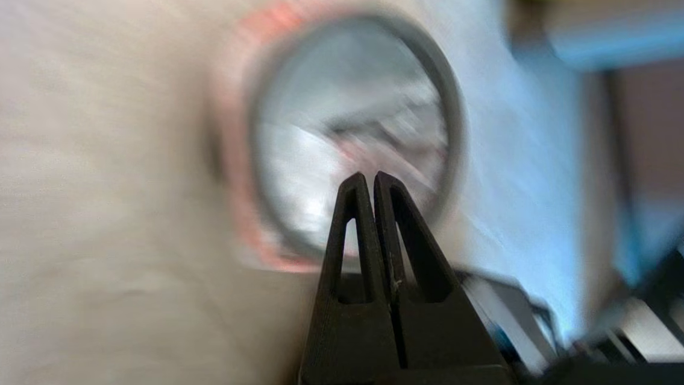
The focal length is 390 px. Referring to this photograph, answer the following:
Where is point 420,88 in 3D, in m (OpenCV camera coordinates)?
(0.085, -0.113, 0.430)

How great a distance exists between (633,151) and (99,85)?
131.2 cm

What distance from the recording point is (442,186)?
0.436 m

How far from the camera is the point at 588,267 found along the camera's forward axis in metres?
1.218

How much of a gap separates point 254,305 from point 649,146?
1143 millimetres

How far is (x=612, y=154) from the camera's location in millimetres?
1183

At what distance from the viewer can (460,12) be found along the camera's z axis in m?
0.772

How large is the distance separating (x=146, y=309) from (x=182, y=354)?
95 mm

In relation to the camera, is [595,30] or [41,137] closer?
[41,137]

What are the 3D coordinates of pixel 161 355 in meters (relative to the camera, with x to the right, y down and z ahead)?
(-0.269, 0.243, 0.570)

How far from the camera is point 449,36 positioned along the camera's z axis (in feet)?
2.522

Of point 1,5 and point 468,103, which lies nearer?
point 1,5

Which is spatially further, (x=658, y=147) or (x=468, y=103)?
(x=658, y=147)

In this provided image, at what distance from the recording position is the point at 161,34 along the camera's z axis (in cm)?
51.6

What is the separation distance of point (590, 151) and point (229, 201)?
1.033 metres

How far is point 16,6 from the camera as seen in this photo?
44.0 centimetres

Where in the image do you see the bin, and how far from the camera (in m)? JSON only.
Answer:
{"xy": [452, 137], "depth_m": 0.442}

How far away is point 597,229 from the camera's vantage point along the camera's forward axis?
1.217 metres
